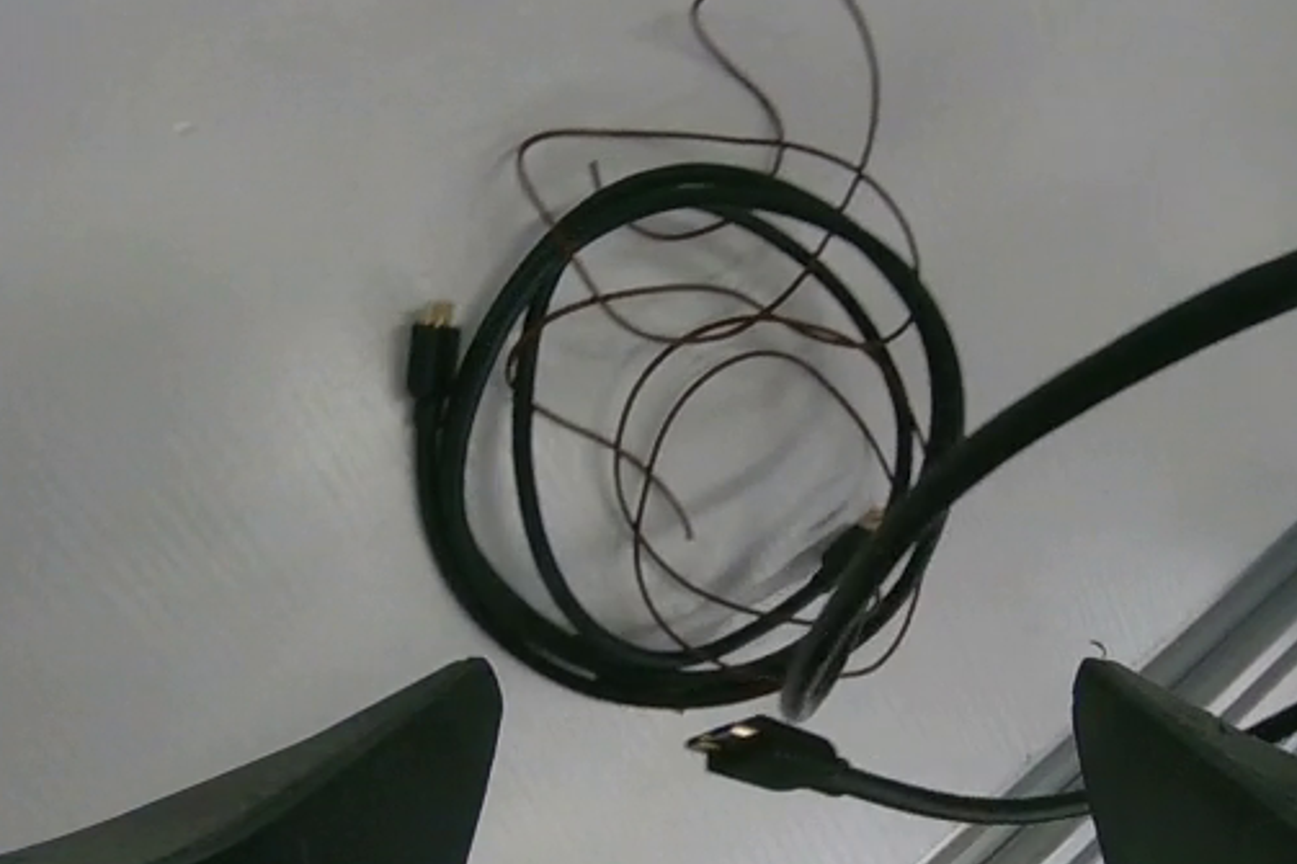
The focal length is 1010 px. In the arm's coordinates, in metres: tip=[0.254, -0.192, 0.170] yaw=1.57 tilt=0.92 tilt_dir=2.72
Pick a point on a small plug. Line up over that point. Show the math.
Small plug: pixel (434, 333)
Spot straight below the gripper: (500, 602)
Gap right in the picture ~ -0.017 m
Gap up in the picture ~ 0.072 m
Picture right, in the arm's axes = (cos(yaw), sin(yaw)) = (cos(1.57), sin(1.57)) = (0.001, 1.000)
Picture up, in the arm's axes = (-sin(yaw), cos(yaw)) = (-1.000, 0.001)
Move = gap right * picture right + gap up * picture up = -0.017 * (0.001, 1.000) + 0.072 * (-1.000, 0.001) = (-0.072, -0.017) m
Goal = tip + move = (0.254, -0.192) + (-0.072, -0.017) = (0.182, -0.209) m
Length of the move = sqrt((-0.072)**2 + (-0.017)**2) = 0.074 m
Already lined up (within 0.02 m)? 0.074 >= 0.02, so no
